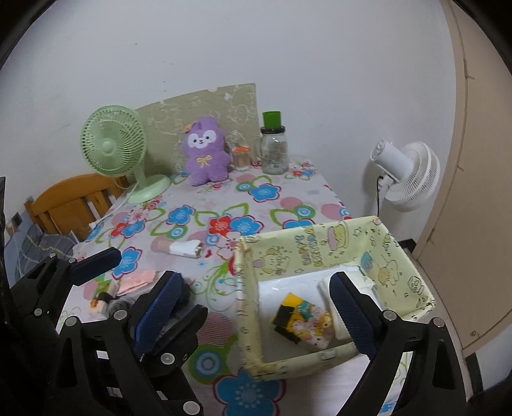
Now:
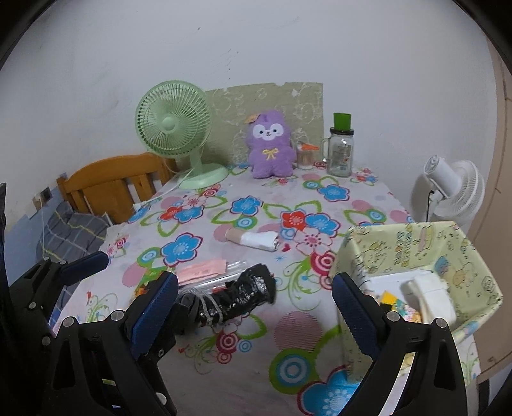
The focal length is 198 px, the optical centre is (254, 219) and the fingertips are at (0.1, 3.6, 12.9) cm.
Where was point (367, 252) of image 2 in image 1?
[265, 257]
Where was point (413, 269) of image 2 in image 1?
[334, 266]
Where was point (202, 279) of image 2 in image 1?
[137, 288]
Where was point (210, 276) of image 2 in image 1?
[142, 285]
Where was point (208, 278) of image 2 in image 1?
[141, 287]
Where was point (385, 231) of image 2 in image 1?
[277, 237]
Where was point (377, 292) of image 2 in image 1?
[279, 294]
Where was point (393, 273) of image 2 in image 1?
[307, 273]
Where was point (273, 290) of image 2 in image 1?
[186, 294]
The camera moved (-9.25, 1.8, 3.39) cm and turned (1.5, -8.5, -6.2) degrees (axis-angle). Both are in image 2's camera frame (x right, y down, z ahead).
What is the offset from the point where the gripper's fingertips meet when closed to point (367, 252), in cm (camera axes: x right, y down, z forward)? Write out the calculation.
Same point in image 1: (265, 257)
Lens distortion: too large to triangulate
Depth ~ 21.1 cm
Right of the camera ~ 13.8 cm
Down from the camera ~ 4.0 cm
From the fingertips = (right, down, depth) - fingertips = (13.8, 4.0, 21.1) - (0.1, 3.6, 12.9) = (13.7, 0.4, 8.2) cm
If I closed now, would that point be between the fingertips? no
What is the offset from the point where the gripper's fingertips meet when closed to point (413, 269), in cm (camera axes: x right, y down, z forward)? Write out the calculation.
Same point in image 1: (334, 266)
Lens distortion: too large to triangulate
Depth ~ 21.8 cm
Right of the camera ~ 24.0 cm
Down from the camera ~ 7.5 cm
From the fingertips = (right, down, depth) - fingertips = (24.0, 7.5, 21.8) - (0.1, 3.6, 12.9) = (23.9, 3.9, 8.9) cm
If I closed now, would that point be between the fingertips? no
